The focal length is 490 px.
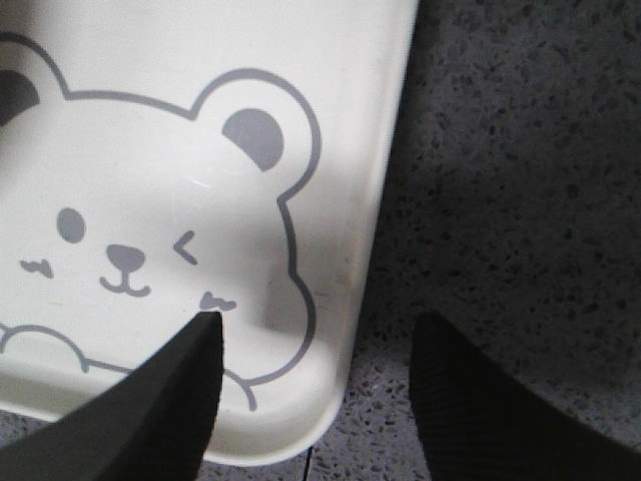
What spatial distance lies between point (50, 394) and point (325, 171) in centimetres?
11.4

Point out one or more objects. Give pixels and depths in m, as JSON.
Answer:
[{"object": "tray", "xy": [151, 131], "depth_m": 0.132}]

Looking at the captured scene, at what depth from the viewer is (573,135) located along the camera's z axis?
118 millimetres

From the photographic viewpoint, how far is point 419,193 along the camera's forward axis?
0.13 metres

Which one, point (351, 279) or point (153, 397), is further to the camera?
point (351, 279)

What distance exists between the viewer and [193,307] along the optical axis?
14.5 cm

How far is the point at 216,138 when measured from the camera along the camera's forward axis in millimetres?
129

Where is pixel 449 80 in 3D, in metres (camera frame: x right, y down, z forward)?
(0.030, -0.034, 0.119)

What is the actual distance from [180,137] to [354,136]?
46 millimetres

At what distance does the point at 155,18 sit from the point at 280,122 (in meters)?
0.04

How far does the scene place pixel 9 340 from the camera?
0.522 feet

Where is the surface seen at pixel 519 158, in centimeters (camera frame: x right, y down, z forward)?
(4.8, -1.6, 12.1)

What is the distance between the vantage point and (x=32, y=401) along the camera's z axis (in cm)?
15.5

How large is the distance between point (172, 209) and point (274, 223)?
0.03 metres

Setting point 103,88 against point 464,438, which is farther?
point 103,88

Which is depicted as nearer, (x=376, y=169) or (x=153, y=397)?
(x=153, y=397)

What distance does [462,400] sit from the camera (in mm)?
87

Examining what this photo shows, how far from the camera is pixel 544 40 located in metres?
0.11
